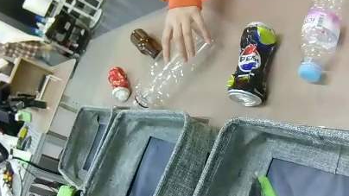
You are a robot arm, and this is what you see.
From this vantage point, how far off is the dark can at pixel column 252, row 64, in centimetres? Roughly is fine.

Around 47 centimetres.

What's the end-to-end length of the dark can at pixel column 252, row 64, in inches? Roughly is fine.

Around 5 inches.

